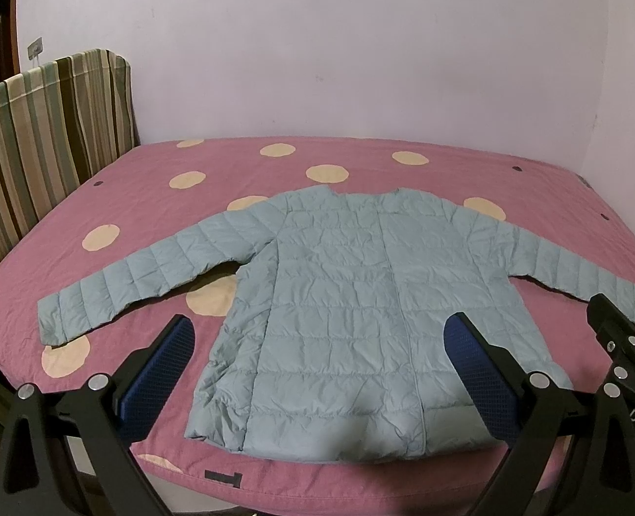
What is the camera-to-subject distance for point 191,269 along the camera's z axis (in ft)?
1.553

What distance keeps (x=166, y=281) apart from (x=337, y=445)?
36.5cm

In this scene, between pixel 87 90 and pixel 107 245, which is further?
pixel 87 90

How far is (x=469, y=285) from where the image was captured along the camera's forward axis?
0.442 m

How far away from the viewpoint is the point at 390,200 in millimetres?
639

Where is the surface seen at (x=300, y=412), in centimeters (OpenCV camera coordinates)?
(-1.8, 16.1, 28.7)

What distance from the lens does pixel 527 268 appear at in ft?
1.522

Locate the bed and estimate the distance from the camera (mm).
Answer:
[369, 167], 813 mm

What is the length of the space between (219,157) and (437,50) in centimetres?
80.7

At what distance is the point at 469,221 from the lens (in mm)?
584

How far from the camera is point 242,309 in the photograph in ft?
1.341

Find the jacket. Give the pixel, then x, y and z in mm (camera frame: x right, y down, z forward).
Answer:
[359,324], at (55, 86, 386)

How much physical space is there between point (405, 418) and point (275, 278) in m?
0.272

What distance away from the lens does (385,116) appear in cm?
94.3

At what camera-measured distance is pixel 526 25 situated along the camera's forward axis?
0.617 metres

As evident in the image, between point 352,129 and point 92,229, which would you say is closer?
point 92,229

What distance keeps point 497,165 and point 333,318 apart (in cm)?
83.1

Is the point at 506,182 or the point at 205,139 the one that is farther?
the point at 205,139

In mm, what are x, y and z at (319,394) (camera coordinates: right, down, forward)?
(2, 147, 305)
